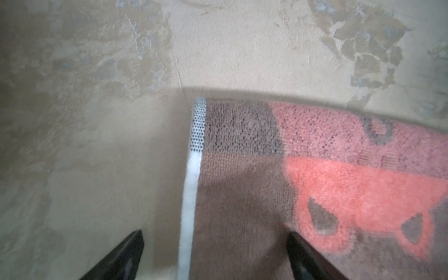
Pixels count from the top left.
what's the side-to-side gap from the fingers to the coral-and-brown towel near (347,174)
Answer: From here, 8.9 centimeters right.
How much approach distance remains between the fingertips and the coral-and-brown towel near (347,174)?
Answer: Roughly 2.0 centimeters ahead of the tips.
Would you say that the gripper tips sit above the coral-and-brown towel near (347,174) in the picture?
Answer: No.
